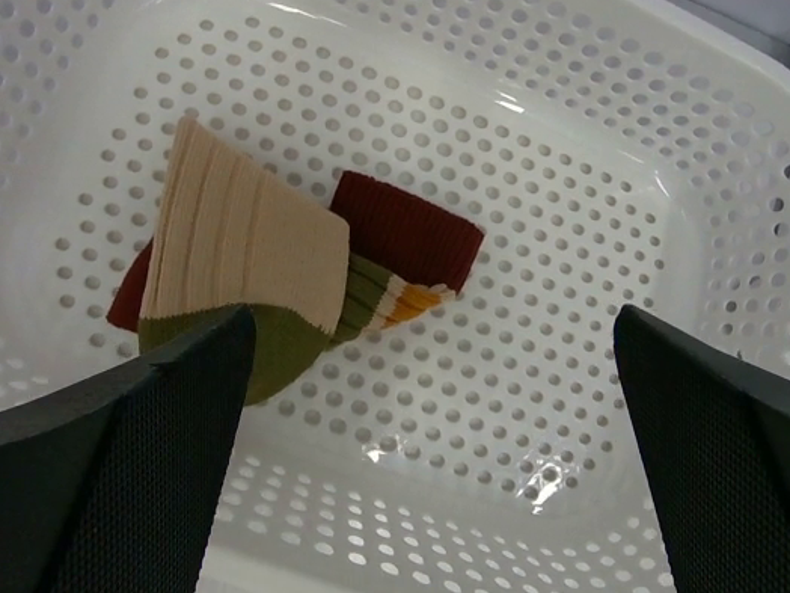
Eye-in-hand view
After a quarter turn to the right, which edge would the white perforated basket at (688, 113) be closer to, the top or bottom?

bottom

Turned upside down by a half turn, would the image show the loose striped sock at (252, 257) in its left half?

no

